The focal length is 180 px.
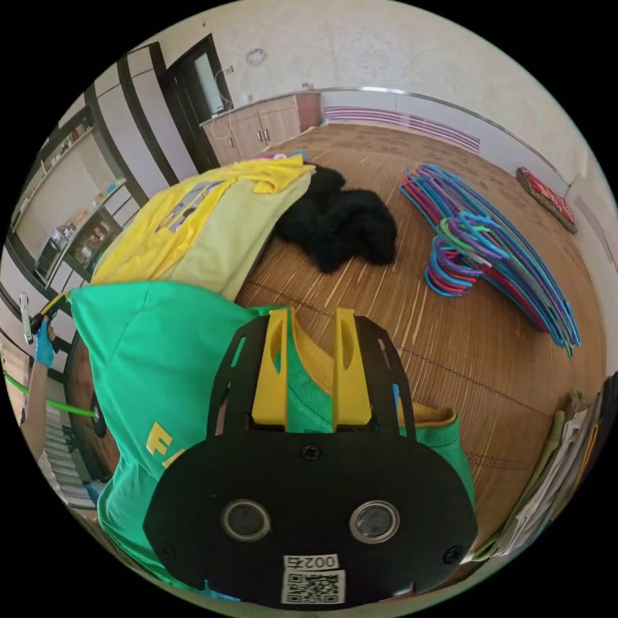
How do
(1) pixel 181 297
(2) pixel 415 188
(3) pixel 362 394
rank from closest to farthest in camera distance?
(3) pixel 362 394
(1) pixel 181 297
(2) pixel 415 188

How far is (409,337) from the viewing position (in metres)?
0.22

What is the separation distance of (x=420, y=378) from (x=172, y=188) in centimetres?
90.1

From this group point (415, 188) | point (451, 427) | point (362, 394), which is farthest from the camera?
point (415, 188)

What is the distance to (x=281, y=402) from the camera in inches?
2.53

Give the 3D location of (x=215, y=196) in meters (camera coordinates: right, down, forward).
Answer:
(-0.189, -0.227, 0.279)

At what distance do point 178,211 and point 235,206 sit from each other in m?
0.30

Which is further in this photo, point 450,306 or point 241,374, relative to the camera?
point 450,306

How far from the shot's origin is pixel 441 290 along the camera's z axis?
0.796 feet

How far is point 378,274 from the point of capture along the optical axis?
0.904 ft

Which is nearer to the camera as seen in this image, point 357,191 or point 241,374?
point 241,374

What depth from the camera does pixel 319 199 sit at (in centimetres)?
29.8

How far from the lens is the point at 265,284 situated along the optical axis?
0.29 metres

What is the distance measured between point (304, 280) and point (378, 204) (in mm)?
177

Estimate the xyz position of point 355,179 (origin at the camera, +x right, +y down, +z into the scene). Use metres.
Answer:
(0.131, -0.404, 0.452)

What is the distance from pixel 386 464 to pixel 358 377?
0.126ft

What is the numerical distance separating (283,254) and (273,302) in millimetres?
103

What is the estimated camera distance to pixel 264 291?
11.14 inches

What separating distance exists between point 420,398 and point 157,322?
0.36 meters

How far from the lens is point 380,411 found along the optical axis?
0.199ft

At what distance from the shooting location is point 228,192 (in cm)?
26.8

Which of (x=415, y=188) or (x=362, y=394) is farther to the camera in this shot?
(x=415, y=188)

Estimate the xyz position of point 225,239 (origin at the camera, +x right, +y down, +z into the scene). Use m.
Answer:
(-0.138, -0.116, 0.255)
